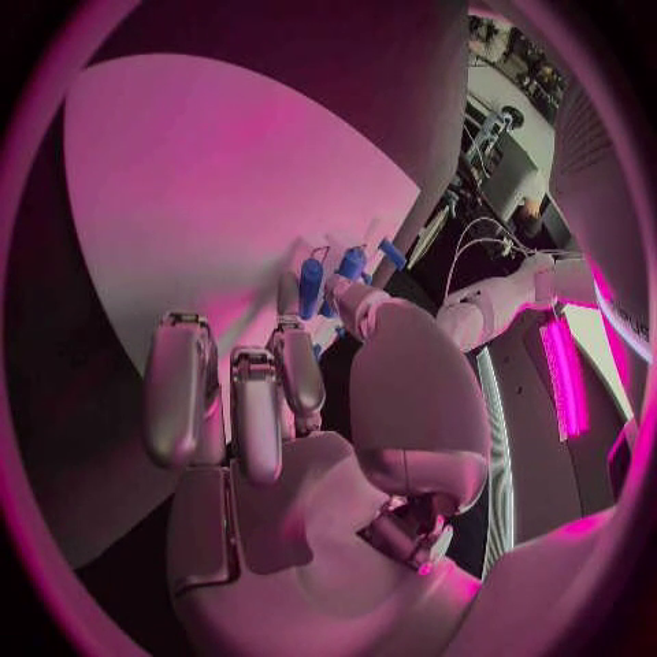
Depth reading at point column 242, row 189?
a) 1.5 inches b) 0.8 inches c) 2.6 inches d) 4.4 inches
Answer:
c
Which one's nearer, point column 397, row 158 or point column 353, row 144?
a) point column 353, row 144 b) point column 397, row 158
Answer:
a
Estimate how far from the lens point column 355, row 208 is.
a) 5.7 inches b) 9.9 inches
Answer:
a
Of point column 483, row 371 and point column 211, row 245, which sits deeper in the scene?
a) point column 483, row 371 b) point column 211, row 245
Answer:
a
What's the depth of point column 195, row 285 in this frame?
a) 0.6 inches b) 0.3 inches c) 1.4 inches d) 2.9 inches
Answer:
d
